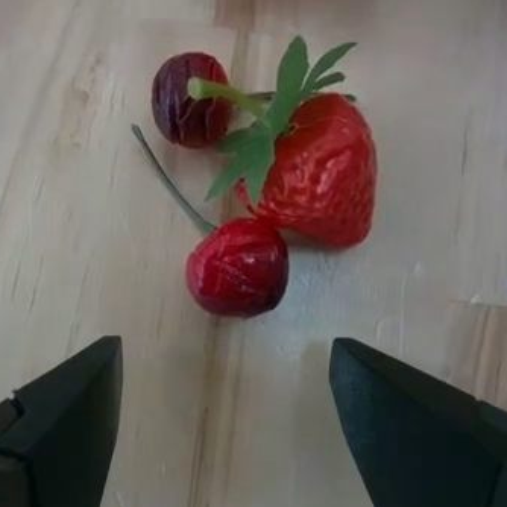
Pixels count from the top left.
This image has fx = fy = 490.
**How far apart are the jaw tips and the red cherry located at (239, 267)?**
20 millimetres

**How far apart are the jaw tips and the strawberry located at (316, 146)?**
49 millimetres

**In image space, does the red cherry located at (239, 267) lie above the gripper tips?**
yes

